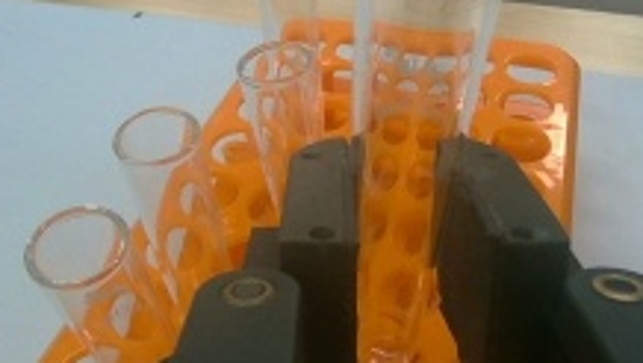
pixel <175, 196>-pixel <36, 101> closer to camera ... pixel <175, 196>
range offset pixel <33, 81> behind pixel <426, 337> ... 18.7 cm
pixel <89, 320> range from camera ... 10.1 cm
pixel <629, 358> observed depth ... 6.0 cm
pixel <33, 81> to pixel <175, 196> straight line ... 26.5 cm
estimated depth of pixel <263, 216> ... 19.4 cm
